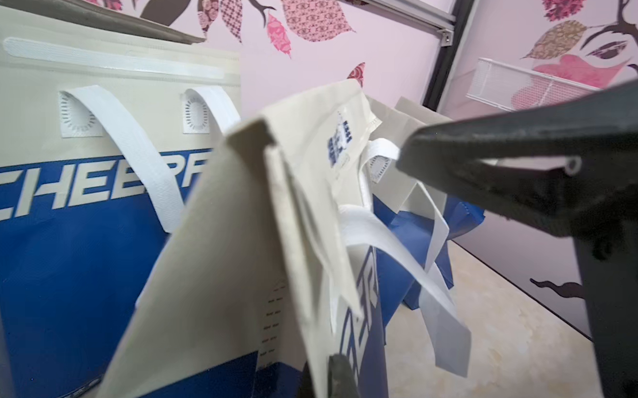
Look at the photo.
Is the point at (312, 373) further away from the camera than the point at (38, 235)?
no
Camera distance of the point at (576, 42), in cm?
59.9 centimetres
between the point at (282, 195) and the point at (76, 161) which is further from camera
the point at (76, 161)
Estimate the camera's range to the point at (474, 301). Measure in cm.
54.5 centimetres
